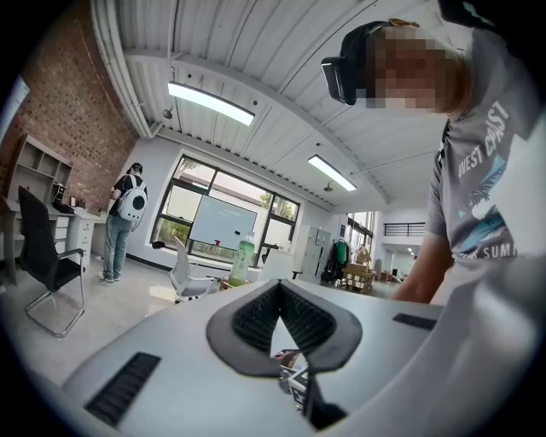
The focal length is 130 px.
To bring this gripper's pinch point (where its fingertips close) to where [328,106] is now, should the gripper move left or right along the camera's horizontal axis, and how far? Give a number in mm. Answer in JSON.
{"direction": "right", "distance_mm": 641}

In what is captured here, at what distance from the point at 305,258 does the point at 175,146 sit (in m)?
4.216

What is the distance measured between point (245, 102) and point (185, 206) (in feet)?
8.359

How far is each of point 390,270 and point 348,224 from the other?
619.7 cm

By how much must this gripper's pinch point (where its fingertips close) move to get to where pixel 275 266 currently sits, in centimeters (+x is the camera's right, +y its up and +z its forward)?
(-0.6, -16.6, 43.9)

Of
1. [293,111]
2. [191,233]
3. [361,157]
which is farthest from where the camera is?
[191,233]

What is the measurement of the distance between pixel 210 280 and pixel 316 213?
370.7 cm

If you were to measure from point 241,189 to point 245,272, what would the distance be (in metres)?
3.121

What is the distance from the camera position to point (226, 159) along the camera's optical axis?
271.2cm

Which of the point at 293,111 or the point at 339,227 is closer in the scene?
the point at 293,111

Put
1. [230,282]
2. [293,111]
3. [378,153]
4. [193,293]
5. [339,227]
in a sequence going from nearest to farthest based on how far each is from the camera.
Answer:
[230,282], [193,293], [293,111], [378,153], [339,227]

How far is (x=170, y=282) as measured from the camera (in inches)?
75.85

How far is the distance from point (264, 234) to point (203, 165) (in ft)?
7.865

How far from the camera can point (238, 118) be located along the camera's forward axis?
4.412 ft

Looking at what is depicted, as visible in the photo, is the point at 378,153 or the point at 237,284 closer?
the point at 237,284

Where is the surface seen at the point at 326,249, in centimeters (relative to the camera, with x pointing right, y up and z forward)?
(151.7, -96.7, 363.1)

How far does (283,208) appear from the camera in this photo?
3.841m

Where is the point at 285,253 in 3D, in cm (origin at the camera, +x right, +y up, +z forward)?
(4.4, -16.1, 56.3)

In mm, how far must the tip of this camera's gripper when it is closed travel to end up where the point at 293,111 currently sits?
1794

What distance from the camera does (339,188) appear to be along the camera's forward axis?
3.151 meters

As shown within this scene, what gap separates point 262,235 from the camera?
346.8 centimetres

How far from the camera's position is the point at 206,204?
89.10 inches

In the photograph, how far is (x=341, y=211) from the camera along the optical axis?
4.044m

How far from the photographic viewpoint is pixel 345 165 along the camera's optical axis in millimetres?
2204

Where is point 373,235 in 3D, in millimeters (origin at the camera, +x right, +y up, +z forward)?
(5818, -1061, 6544)

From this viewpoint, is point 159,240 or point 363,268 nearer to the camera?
point 159,240

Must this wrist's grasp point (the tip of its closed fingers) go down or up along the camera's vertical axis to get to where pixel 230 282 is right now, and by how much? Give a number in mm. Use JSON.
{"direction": "down", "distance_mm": 184}
